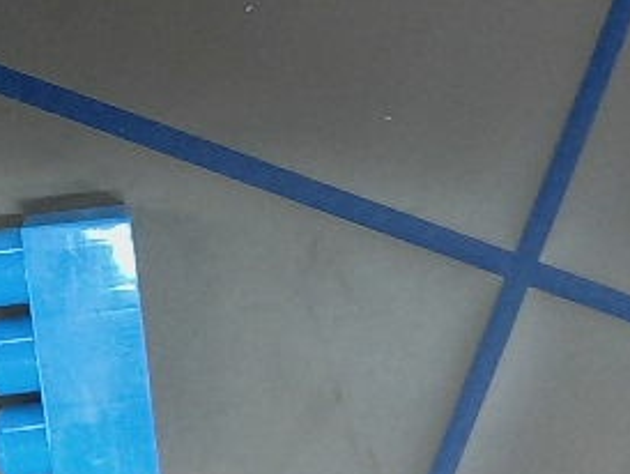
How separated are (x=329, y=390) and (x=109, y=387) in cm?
9.1

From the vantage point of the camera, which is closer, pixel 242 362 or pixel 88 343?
pixel 88 343

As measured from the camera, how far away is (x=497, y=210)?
0.418 meters

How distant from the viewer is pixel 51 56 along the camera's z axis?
0.372m

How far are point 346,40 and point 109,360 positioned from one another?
0.144m

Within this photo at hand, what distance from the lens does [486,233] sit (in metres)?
0.418

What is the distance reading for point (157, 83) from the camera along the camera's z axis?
0.382m

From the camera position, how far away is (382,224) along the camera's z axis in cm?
40.8

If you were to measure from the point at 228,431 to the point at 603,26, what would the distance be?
0.208 metres

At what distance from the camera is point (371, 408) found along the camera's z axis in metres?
0.419

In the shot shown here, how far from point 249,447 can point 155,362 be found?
0.163ft

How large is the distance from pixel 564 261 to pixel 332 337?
9.4cm

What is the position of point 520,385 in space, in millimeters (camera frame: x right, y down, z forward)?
(79, 57, 431)

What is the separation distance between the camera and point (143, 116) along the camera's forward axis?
0.383 metres

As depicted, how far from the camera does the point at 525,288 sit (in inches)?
16.73

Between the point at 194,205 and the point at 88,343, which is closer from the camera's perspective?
the point at 88,343

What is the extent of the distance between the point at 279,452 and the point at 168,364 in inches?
2.18

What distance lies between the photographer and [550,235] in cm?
42.4

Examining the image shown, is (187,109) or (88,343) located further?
(187,109)

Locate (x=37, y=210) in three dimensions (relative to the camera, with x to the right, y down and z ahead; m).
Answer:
(-0.101, -0.010, 0.380)

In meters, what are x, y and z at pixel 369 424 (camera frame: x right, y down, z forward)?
(0.020, 0.072, 0.420)
